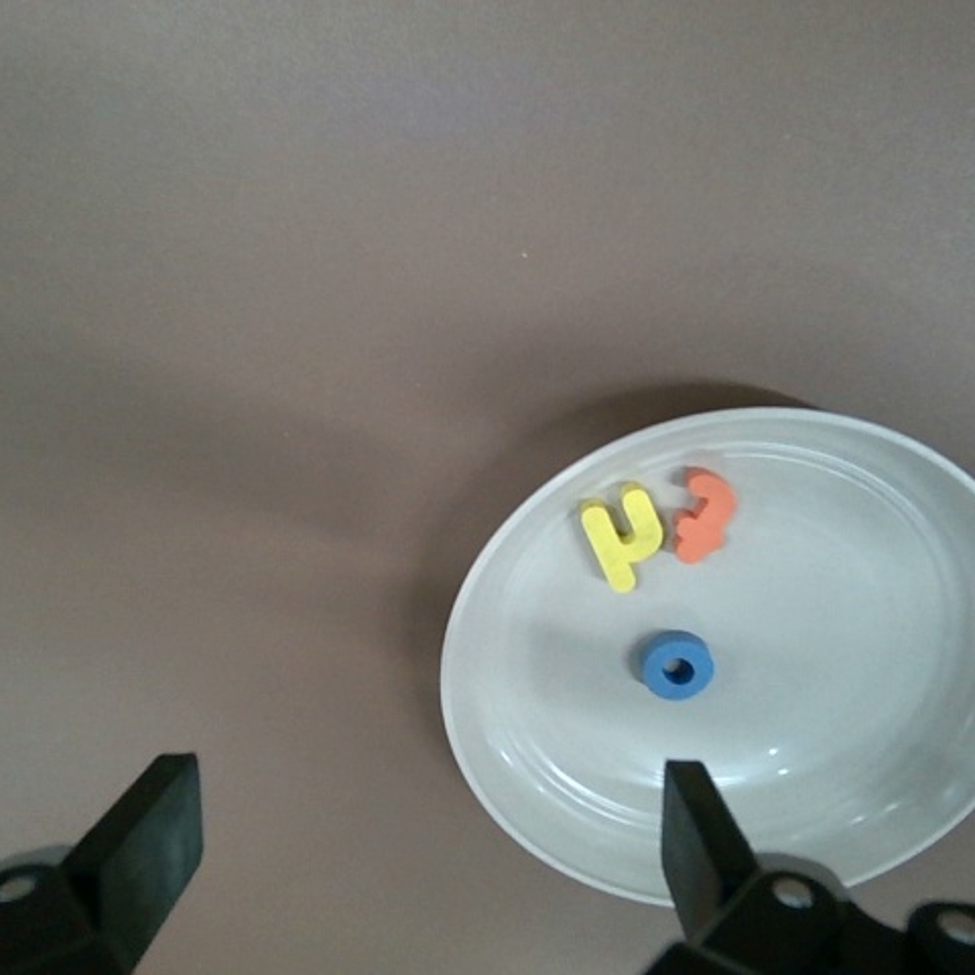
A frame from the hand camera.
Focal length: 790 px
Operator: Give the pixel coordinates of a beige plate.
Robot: (892, 673)
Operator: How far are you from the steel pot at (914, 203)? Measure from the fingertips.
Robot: No steel pot in view.
